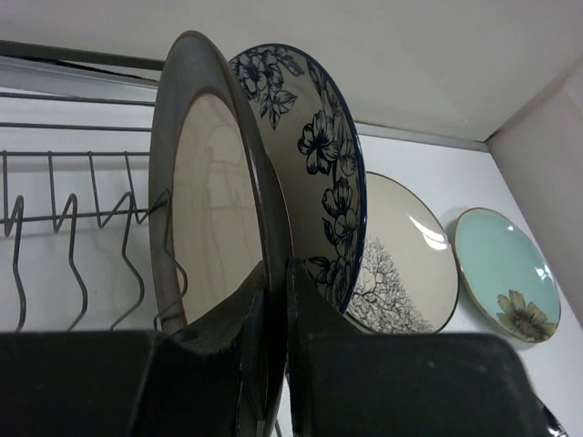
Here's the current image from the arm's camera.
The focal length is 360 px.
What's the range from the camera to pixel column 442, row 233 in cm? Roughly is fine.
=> About 48 cm
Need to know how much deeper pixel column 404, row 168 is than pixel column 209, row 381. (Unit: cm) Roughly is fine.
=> About 50 cm
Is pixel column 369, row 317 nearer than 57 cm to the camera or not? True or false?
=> True
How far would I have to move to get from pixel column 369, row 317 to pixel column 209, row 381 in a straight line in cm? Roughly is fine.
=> About 35 cm
